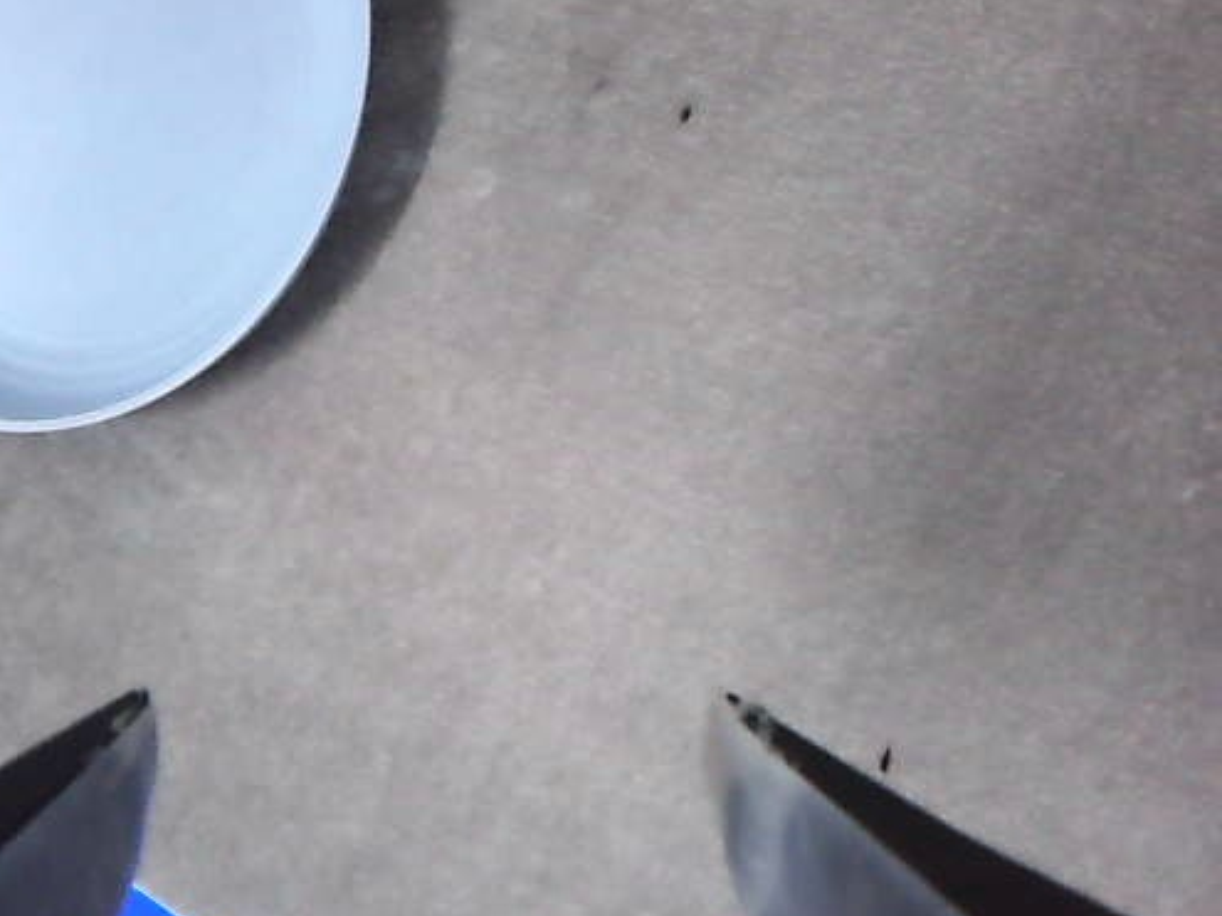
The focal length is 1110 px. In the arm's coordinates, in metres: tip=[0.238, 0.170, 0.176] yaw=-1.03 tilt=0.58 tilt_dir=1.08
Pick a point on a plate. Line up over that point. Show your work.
Plate: pixel (67, 132)
Spot straight below the gripper: (657, 700)
Error right in the picture ≈ -0.174 m
Error up in the picture ≈ 0.166 m
Picture right, in the arm's axes = (cos(yaw), sin(yaw)) = (cos(-1.03), sin(-1.03)) = (0.515, -0.857)
Picture up, in the arm's axes = (-sin(yaw), cos(yaw)) = (0.857, 0.515)
Move = error right · picture right + error up · picture up = -0.174 · (0.515, -0.857) + 0.166 · (0.857, 0.515) = (0.053, 0.235) m
Goal = tip + move = (0.238, 0.170) + (0.053, 0.235) = (0.291, 0.405) m
Length of the move = √(0.053² + 0.235²) = 0.241 m
Lined up before moving (within 0.02 m)? 0.241 ≥ 0.02, so no
